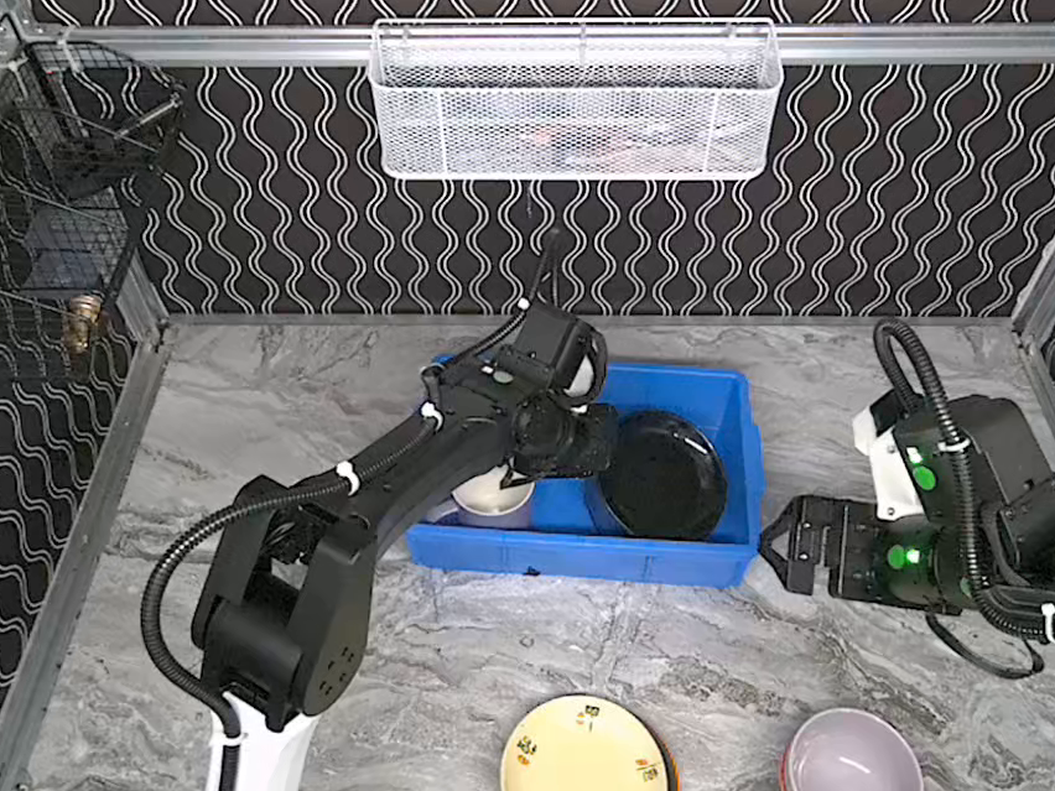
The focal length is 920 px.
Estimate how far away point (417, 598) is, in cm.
97.9
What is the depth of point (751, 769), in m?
0.865
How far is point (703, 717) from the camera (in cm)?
89.7
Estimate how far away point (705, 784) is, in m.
0.857
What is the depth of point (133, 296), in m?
1.207
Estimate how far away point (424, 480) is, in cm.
62.0
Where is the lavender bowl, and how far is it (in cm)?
(852, 780), 83.1 cm
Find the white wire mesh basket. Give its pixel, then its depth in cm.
(687, 113), 96.3 cm
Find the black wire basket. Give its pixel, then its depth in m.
(15, 263), 0.952 m
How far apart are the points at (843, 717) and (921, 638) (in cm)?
18.9
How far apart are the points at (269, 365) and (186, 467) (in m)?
0.175
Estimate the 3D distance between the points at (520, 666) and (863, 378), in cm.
57.7
